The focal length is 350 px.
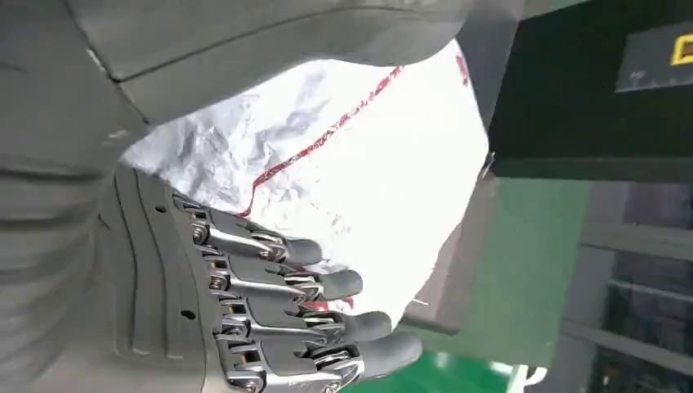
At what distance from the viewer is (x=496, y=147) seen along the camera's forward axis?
311mm

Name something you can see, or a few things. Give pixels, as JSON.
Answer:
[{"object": "white bag", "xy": [368, 188]}]
